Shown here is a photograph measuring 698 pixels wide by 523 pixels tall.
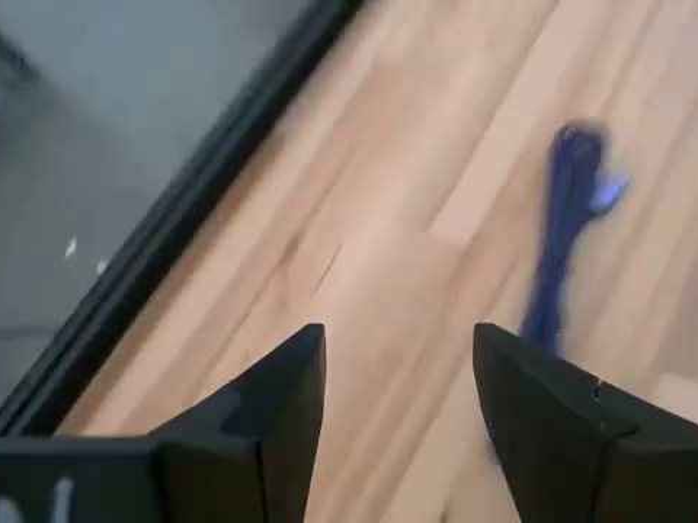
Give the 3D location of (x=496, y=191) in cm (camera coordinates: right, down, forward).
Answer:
(7.7, -3.7, 24.4)

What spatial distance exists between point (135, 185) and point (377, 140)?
1.59 metres

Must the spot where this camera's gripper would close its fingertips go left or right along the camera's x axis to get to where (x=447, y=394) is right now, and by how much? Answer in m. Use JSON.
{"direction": "right", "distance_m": 0.031}

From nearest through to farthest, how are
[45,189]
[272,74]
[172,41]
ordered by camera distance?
[272,74] → [45,189] → [172,41]

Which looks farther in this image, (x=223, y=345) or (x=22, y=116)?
(x=22, y=116)

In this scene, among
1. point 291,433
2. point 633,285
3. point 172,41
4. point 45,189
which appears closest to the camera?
point 291,433

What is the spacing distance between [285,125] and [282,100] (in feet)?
0.06

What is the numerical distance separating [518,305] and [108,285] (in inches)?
8.95

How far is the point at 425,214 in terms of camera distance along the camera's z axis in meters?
0.25

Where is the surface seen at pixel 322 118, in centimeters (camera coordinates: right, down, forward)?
(-1.7, -9.3, 30.6)

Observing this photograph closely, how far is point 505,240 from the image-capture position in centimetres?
23.1

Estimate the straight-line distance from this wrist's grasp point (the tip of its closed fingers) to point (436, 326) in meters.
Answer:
0.12

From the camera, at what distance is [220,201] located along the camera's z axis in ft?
0.99

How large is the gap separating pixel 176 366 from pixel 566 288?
8.01 inches

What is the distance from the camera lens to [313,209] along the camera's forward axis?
0.28 metres

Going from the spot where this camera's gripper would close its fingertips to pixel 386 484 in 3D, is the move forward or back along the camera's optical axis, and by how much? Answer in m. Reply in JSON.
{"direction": "forward", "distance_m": 0.091}

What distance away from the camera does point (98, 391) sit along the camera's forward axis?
266 mm

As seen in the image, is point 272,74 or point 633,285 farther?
point 272,74

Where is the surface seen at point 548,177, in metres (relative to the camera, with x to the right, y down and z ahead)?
(0.102, -0.042, 0.236)

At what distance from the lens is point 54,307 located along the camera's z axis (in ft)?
5.03

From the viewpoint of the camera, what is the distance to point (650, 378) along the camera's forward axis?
0.19m

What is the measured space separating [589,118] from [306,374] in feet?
0.77

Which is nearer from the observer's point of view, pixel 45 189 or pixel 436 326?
pixel 436 326

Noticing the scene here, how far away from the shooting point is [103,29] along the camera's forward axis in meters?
2.19

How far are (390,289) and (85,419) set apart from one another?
18.4 cm

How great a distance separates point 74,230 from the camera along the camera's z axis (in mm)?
1664

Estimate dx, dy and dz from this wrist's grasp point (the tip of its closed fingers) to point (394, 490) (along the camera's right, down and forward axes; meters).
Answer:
(0.007, 0.077, 0.089)
